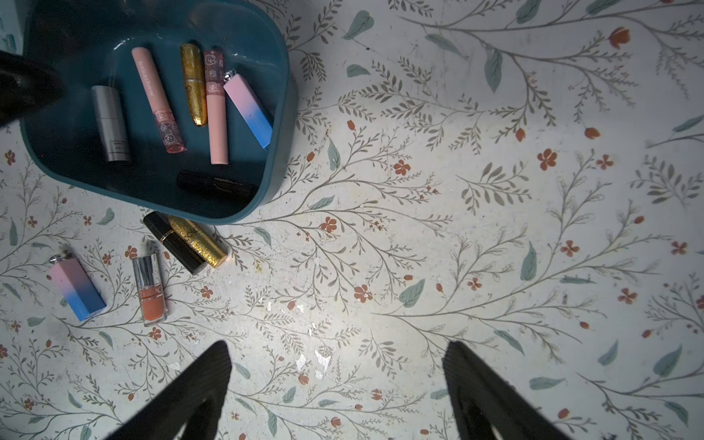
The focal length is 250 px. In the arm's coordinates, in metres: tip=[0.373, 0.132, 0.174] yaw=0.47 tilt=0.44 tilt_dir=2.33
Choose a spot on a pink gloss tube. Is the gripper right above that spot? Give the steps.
Pink gloss tube: pixel (155, 92)
Going straight down, the gripper lands at: (363, 261)
Gap right in the picture ~ -0.211 m
Gap up in the picture ~ 0.160 m
Picture right, in the arm's axes = (cos(yaw), sin(yaw)) = (cos(0.47), sin(0.47)) = (0.892, 0.453)
Picture up, in the arm's axes = (-sin(yaw), cos(yaw)) = (-0.453, 0.892)
Move = gap right * picture right + gap up * picture up = -0.211 * (0.892, 0.453) + 0.160 * (-0.453, 0.892) = (-0.261, 0.047) m
New position = tip + move = (0.373, 0.132) + (-0.261, 0.047) = (0.112, 0.179) m
Distance to move = sqrt((-0.261)**2 + 0.047**2) = 0.265 m
Lined up (within 0.02 m)? 0.265 >= 0.02, so no
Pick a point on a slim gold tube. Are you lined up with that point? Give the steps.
Slim gold tube: pixel (191, 60)
Going straight down, the gripper lands at: (363, 261)
Gap right in the picture ~ -0.167 m
Gap up in the picture ~ 0.184 m
Picture right, in the arm's axes = (cos(yaw), sin(yaw)) = (cos(0.47), sin(0.47)) = (0.892, 0.453)
Picture up, in the arm's axes = (-sin(yaw), cos(yaw)) = (-0.453, 0.892)
Move = gap right * picture right + gap up * picture up = -0.167 * (0.892, 0.453) + 0.184 * (-0.453, 0.892) = (-0.232, 0.088) m
New position = tip + move = (0.373, 0.132) + (-0.232, 0.088) = (0.141, 0.220) m
Distance to move = sqrt((-0.232)**2 + 0.088**2) = 0.248 m
Lined up (within 0.02 m)? 0.248 >= 0.02, so no
